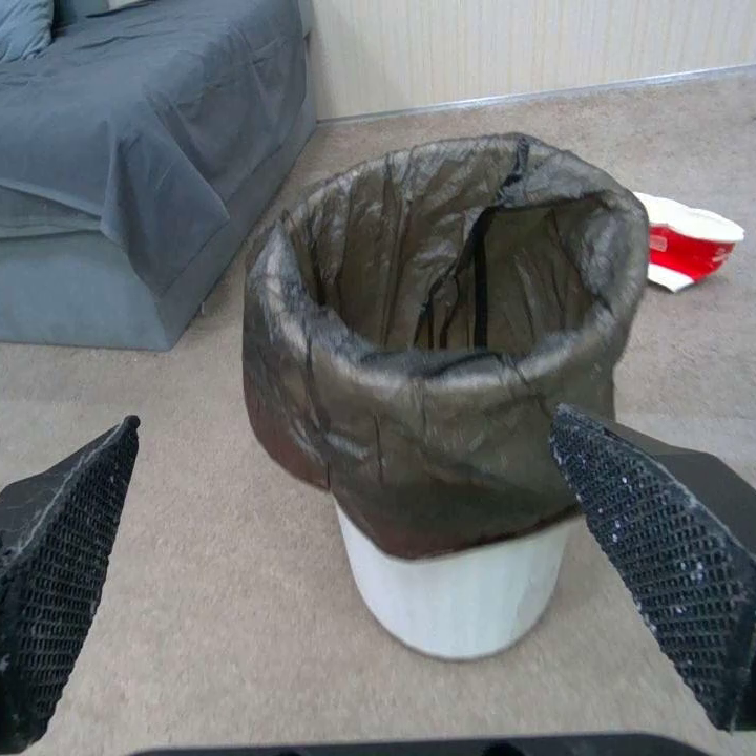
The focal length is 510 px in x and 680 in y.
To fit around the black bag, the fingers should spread 24.0 centimetres.
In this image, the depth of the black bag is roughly 51.7 centimetres.
